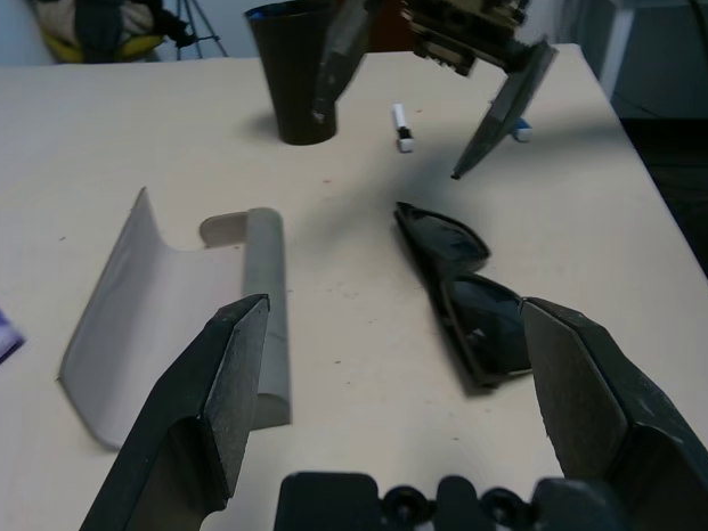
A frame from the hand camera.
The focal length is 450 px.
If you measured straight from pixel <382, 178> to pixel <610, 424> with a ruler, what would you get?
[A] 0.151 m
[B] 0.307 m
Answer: [B] 0.307 m
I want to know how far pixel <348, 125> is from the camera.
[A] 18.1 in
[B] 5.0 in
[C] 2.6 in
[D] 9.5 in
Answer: [A] 18.1 in
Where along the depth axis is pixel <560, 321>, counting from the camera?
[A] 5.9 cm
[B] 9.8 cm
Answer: [B] 9.8 cm
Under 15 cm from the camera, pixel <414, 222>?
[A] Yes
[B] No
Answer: [B] No
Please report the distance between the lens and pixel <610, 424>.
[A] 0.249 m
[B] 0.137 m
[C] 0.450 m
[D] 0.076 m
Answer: [D] 0.076 m
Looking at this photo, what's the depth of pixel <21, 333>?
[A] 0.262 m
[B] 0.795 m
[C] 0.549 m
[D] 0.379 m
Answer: [A] 0.262 m
